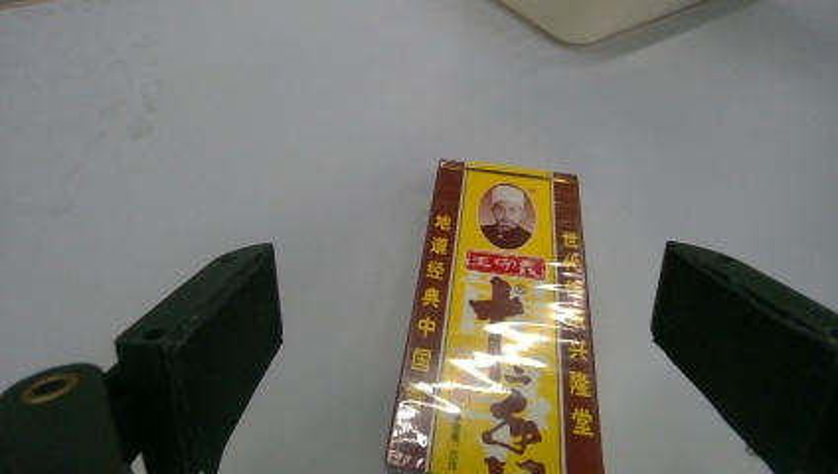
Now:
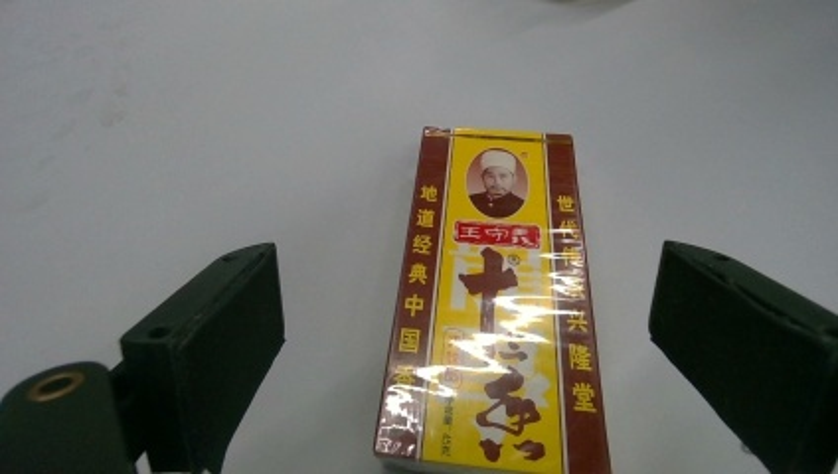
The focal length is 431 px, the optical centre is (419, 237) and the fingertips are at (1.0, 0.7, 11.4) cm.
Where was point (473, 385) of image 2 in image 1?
[480, 405]
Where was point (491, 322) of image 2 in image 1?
[498, 346]
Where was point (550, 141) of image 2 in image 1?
[557, 179]
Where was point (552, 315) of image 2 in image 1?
[554, 342]
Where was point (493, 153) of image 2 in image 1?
[503, 187]
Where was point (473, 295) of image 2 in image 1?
[482, 320]
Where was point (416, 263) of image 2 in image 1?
[429, 287]
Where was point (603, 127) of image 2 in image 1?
[606, 168]
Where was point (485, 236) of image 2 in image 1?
[494, 265]
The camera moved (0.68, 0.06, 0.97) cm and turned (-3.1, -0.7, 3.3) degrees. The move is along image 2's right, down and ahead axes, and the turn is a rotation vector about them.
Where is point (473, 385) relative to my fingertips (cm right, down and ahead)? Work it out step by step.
In image 1: (480, 405)
Lens distortion: small
With the camera's turn undone = (480, 405) rotated by (3.1, 0.7, -3.3) degrees = (493, 375)
Shift in x = 493 - 473 = 20 px
Pixels from centre = 493 - 419 = 74 px
Depth = (focal length * move right - pixels from centre * move ahead) / shift = (431 * 0.68 - 74 * 0.97) / 20 = (293.08 - 71.78) / 20 = 221.3 / 20 = 11.1 cm
Right of the camera = (x - centre x) * depth / focal length = (473 - 419) * 11.1 / 431 = 1.4 cm
Down from the camera = (y - centre y) * depth / focal length = (385 - 237) * 11.1 / 431 = 3.8 cm
Offset = (right, down, depth) - fingertips = (1.4, 3.8, 11.1) - (1.0, 0.7, 11.4) = (0.4, 3.1, -0.3) cm
Between the fingers? no
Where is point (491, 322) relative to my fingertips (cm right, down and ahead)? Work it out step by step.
In image 1: (498, 346)
Lens distortion: small
With the camera's turn undone = (498, 346) rotated by (3.1, 0.7, -3.3) degrees = (508, 317)
Shift in x = 508 - 491 = 17 px
Pixels from centre = 508 - 419 = 89 px
Depth = (focal length * move right - pixels from centre * move ahead) / shift = (431 * 0.68 - 89 * 0.97) / 17 = (293.08 - 86.33) / 17 = 206.75 / 17 = 12.2 cm
Right of the camera = (x - centre x) * depth / focal length = (491 - 419) * 12.2 / 431 = 2.0 cm
Down from the camera = (y - centre y) * depth / focal length = (322 - 237) * 12.2 / 431 = 2.4 cm
Offset = (right, down, depth) - fingertips = (2.0, 2.4, 12.2) - (1.0, 0.7, 11.4) = (1.0, 1.7, 0.8) cm
Between the fingers? no
